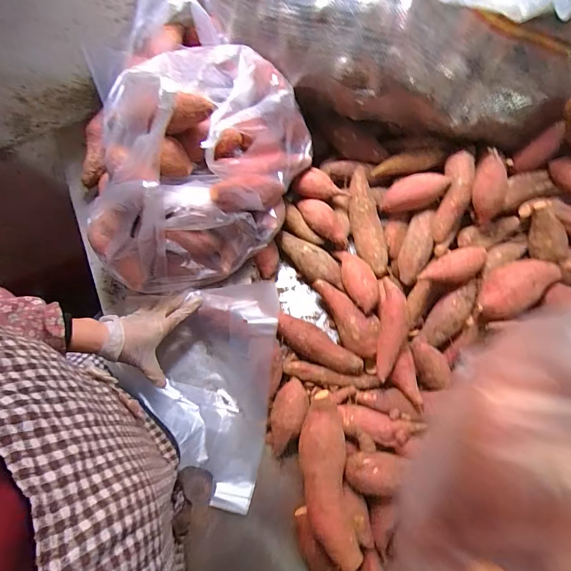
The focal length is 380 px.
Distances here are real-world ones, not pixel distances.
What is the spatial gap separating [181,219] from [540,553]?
53.9cm

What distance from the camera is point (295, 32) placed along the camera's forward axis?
57.1cm

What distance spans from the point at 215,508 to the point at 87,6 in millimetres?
828

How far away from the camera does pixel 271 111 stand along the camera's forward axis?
568 mm

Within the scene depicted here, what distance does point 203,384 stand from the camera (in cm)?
63.7

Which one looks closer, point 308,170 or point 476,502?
point 476,502

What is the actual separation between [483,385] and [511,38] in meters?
0.561

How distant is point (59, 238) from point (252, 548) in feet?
2.932

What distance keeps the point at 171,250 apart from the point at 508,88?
59.3 centimetres

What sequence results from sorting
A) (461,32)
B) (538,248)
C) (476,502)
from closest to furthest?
1. (476,502)
2. (461,32)
3. (538,248)

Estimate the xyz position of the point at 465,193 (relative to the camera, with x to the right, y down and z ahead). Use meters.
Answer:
(0.290, -0.148, 0.614)

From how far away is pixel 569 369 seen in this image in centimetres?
23.7

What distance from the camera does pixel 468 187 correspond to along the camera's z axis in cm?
61.2

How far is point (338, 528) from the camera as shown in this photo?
489 millimetres

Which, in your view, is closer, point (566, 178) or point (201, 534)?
point (201, 534)

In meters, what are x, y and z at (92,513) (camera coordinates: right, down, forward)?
(-0.115, 0.137, 0.228)

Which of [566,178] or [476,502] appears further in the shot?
[566,178]

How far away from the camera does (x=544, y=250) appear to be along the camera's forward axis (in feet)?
2.023

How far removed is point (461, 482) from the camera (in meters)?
0.253

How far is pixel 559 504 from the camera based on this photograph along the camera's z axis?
20.7 centimetres

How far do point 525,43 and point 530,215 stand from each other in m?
0.257

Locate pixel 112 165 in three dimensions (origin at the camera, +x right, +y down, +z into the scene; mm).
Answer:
(-256, -177, 564)

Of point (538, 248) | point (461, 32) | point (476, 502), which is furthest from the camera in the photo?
point (538, 248)
